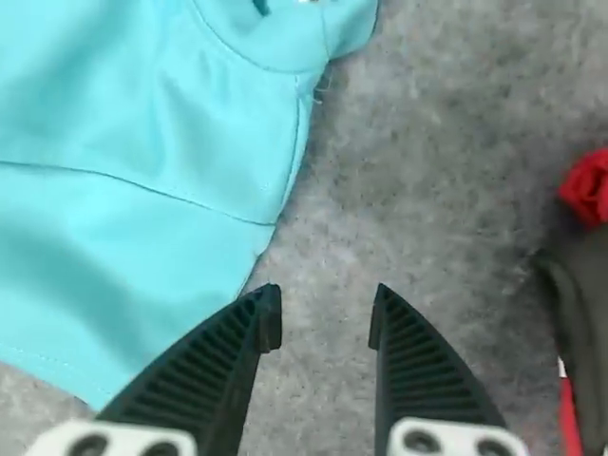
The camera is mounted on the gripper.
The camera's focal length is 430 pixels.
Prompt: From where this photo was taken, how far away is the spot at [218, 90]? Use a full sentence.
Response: The depth of the spot at [218, 90] is 15.2 cm.

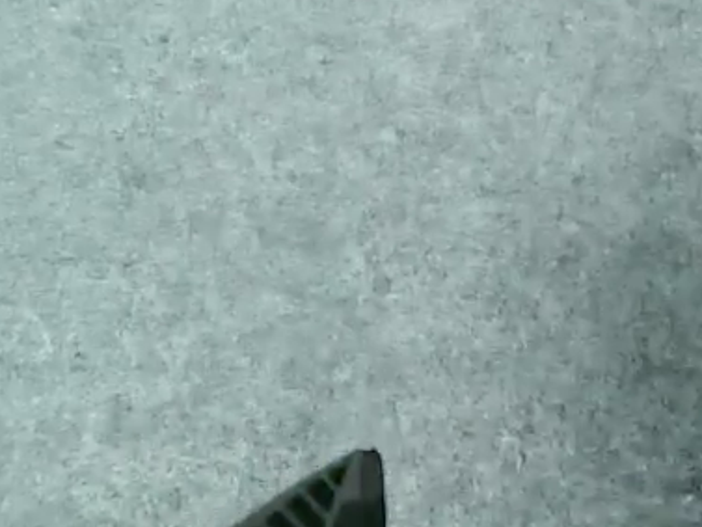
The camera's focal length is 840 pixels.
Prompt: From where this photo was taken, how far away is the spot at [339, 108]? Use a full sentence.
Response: The depth of the spot at [339, 108] is 36.2 cm.

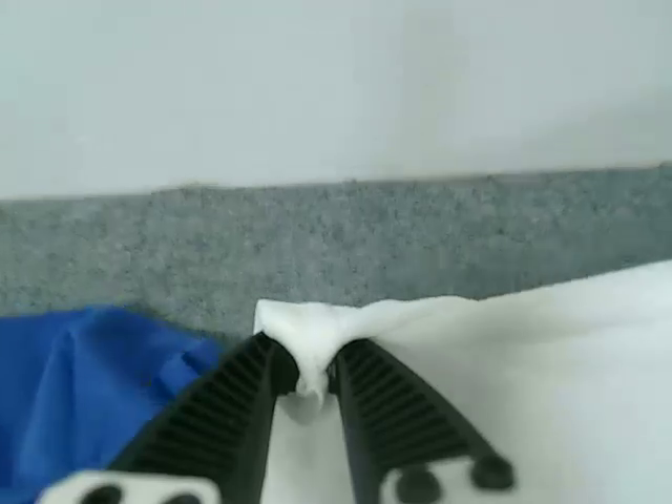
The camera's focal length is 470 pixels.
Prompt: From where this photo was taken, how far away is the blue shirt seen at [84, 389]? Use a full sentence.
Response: The depth of the blue shirt seen at [84, 389] is 19.1 cm.

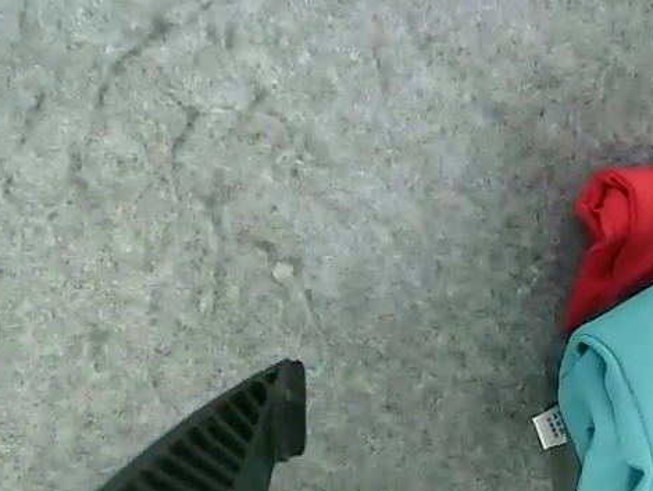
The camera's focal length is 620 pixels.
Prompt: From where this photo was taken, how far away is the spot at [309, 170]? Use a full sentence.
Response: The depth of the spot at [309, 170] is 26.2 cm.

